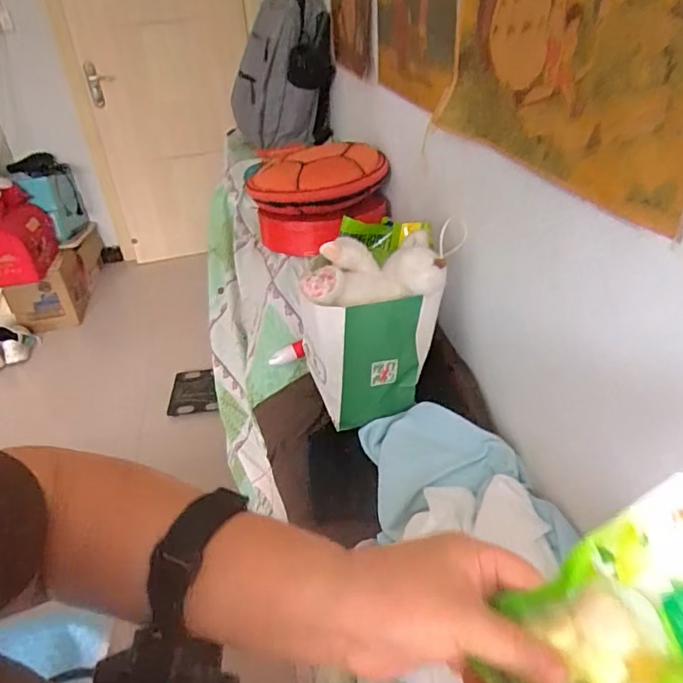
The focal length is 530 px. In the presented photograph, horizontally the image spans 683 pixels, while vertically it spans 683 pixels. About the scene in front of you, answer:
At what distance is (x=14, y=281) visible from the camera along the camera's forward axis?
2.465 meters

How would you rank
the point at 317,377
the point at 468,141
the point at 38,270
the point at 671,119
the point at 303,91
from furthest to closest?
1. the point at 38,270
2. the point at 303,91
3. the point at 317,377
4. the point at 468,141
5. the point at 671,119

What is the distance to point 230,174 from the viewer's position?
1498 mm

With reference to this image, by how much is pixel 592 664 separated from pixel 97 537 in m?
0.250

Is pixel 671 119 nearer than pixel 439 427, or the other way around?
pixel 671 119

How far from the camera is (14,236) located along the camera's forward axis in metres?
2.437

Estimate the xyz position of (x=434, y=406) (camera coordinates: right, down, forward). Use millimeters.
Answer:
(144, 100, 823)

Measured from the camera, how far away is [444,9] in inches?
38.39

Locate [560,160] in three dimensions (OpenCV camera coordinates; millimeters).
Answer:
(216, -179, 519)

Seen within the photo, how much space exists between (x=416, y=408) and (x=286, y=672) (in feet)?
1.377

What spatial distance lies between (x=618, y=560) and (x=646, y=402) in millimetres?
281

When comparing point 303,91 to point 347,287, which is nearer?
point 347,287

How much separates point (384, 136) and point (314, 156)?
0.300 m

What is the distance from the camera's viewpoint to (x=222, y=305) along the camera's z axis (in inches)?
52.36

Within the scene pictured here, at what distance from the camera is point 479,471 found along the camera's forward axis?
2.440ft

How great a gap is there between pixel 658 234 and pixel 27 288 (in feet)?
8.808

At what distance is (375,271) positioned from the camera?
2.580 feet

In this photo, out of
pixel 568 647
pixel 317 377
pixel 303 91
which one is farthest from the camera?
pixel 303 91

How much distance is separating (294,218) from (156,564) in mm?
910

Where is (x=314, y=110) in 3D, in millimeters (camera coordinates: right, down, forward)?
(-86, -748, 1705)

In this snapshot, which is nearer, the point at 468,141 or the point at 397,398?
the point at 468,141

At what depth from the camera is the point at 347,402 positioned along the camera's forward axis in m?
0.818

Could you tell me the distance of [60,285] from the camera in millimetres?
2481
